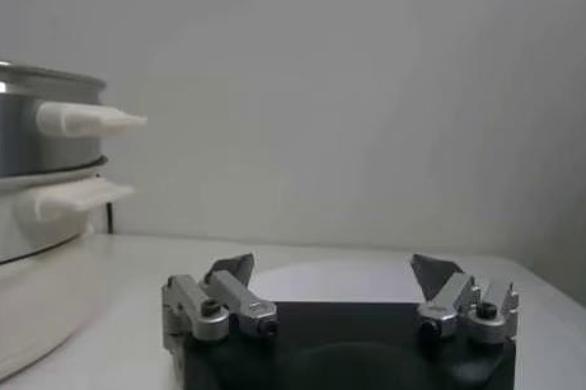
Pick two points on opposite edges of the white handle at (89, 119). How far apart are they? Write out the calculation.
Real size ≈ 8.4 cm
Endpoints: (36, 119), (145, 119)
Size in pixels = 145 - 36 = 109 px
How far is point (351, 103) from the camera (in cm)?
62.9
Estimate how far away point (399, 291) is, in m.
0.47
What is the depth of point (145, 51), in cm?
62.1
